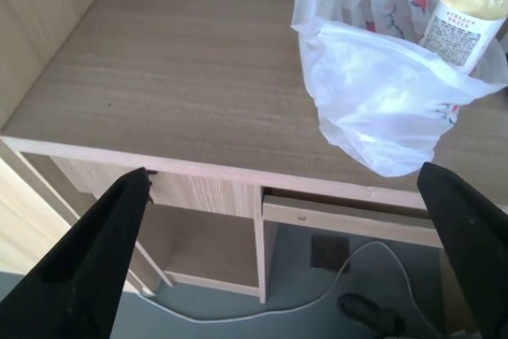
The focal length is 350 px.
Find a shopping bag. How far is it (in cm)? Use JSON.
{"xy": [400, 89], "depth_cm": 31.8}
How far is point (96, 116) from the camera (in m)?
0.428
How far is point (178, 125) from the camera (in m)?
0.417
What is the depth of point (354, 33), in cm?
32.4
